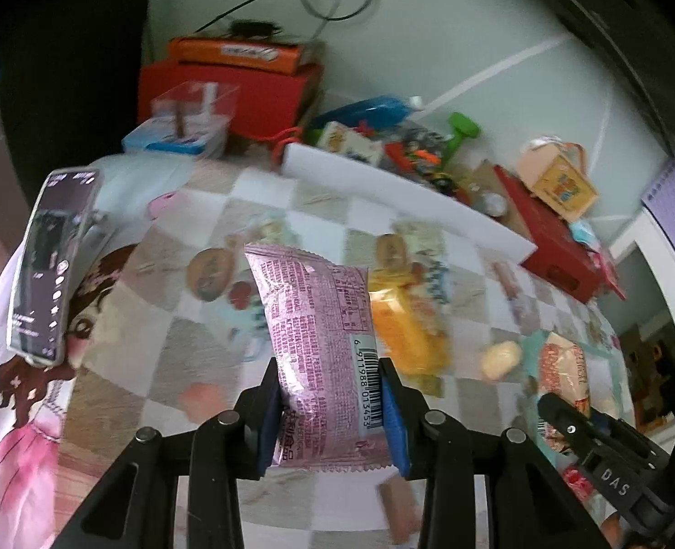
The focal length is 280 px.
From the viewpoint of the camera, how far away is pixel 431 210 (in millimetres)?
350

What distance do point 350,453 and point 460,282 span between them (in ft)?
0.840

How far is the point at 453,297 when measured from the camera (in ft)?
0.926

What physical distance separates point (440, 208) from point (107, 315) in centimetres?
37.4

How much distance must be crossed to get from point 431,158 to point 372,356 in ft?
1.650

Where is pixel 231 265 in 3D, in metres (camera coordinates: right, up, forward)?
(-0.088, 0.008, 0.221)

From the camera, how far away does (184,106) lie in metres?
0.272

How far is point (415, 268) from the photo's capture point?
0.283 metres

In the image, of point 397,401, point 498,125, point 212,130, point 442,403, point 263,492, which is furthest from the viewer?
point 498,125

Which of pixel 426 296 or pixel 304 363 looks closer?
pixel 304 363

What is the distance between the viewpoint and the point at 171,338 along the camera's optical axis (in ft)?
0.554

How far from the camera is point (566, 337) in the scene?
328 mm

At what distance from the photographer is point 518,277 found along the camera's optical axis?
0.350 metres

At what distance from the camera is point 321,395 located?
0.088m

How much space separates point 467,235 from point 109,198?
0.458 m

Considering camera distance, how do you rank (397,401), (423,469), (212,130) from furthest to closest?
(212,130), (397,401), (423,469)

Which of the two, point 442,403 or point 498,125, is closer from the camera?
point 442,403

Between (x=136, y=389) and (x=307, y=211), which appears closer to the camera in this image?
(x=136, y=389)

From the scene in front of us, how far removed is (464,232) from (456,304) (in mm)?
139

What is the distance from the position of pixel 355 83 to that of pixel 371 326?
57.3 centimetres

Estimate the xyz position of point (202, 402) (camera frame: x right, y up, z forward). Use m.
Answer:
(-0.088, -0.083, 0.153)

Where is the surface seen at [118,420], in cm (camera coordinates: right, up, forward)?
(-13.7, -8.9, 11.7)

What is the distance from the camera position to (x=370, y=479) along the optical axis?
0.511ft
